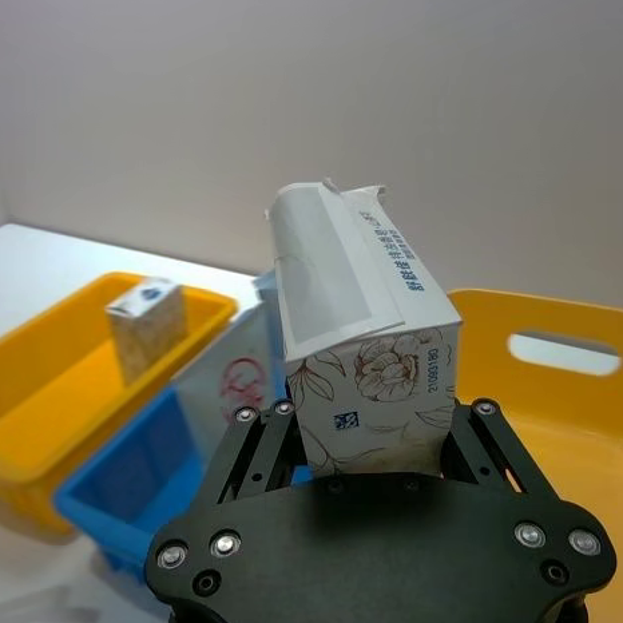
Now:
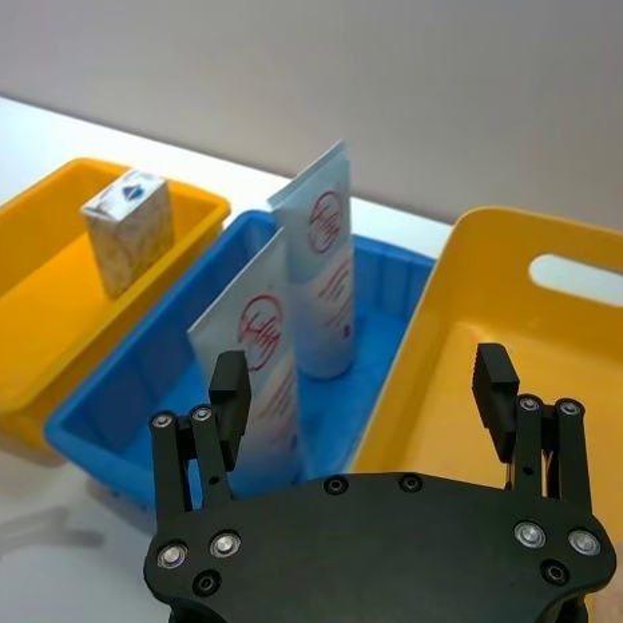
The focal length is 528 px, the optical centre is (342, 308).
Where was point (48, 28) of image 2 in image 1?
[95, 173]
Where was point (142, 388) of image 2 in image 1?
[148, 466]
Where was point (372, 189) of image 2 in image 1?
hidden
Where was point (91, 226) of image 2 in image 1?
[113, 324]
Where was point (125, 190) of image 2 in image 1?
[143, 292]
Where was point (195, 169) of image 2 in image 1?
[214, 281]
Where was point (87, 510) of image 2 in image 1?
[87, 588]
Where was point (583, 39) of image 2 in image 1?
[534, 147]
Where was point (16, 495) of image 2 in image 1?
[24, 573]
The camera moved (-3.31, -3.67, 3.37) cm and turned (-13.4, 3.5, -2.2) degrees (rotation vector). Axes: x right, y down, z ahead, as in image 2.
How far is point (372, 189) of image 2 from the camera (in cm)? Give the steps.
Match in image 1: hidden, so can't triangulate
Depth ≈ 58.9 cm
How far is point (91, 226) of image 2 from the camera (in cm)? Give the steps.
Match in image 1: (113, 324)
Lens distortion: small
With the camera's turn undone = (113, 324) rotated by (13.4, -3.5, 2.2) degrees = (70, 188)
Disparity in y = 188 - 226 = -38 px
Pixels from centre = 188 - 308 = -120 px
Depth = (focal length · move down - pixels from centre · move ahead) / disparity = (528 · (-3.67) - (-120) · 3.37) / (-38) = (-1937.76 - (-404.4)) / (-38) = -1533.36 / (-38) = 40.4 cm
